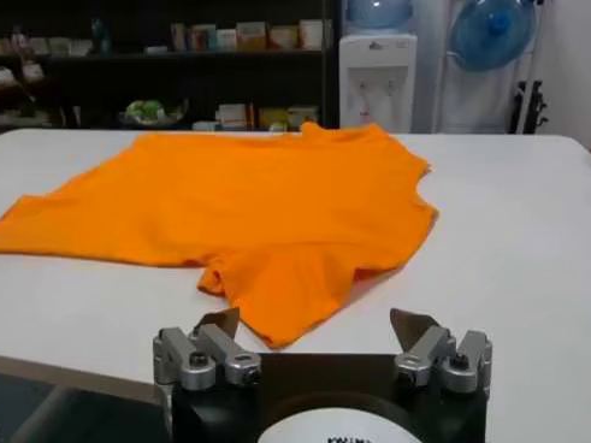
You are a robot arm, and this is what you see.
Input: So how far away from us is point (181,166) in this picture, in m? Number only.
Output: 0.656
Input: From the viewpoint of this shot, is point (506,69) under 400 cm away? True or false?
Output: true
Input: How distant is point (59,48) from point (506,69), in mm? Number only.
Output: 2271
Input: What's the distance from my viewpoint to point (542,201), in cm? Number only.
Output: 48.8
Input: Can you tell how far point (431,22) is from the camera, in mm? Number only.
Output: 1738
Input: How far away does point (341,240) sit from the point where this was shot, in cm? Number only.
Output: 43.4
